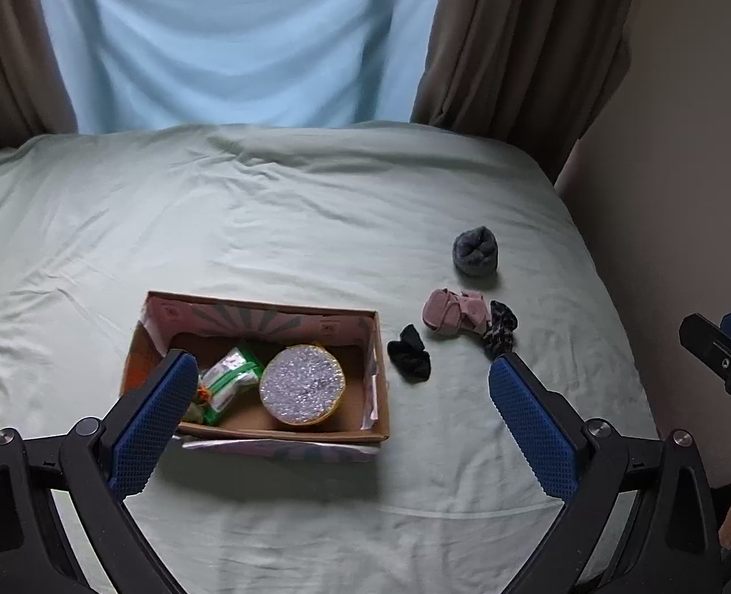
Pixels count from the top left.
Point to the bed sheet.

column 288, row 203

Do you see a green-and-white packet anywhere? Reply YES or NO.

YES

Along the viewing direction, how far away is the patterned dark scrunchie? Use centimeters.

57.5

